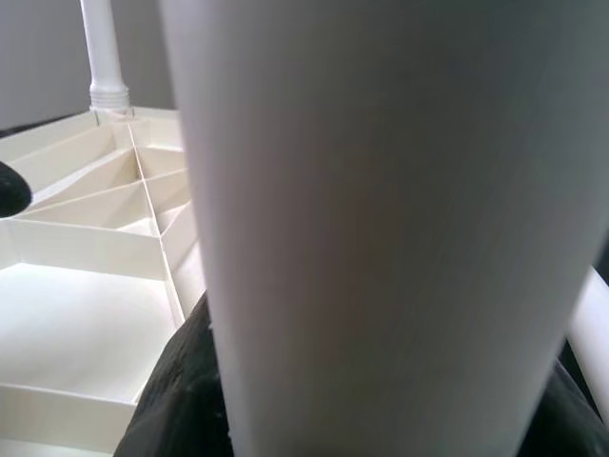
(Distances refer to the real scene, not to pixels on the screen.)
Next, the distance between the point at (x=44, y=271) and the point at (x=95, y=26).
Answer: About 38.8 centimeters
Relative to the camera, is the point at (x=422, y=368) farther off than the point at (x=95, y=26)?
Answer: No
Guess how far the point at (x=330, y=40) is from the lens.
Answer: About 4.0 centimeters
When you look at this picture and think about how far things are from the camera, which would you say is nearer, the point at (x=473, y=230) or the point at (x=44, y=271)?
Answer: The point at (x=473, y=230)
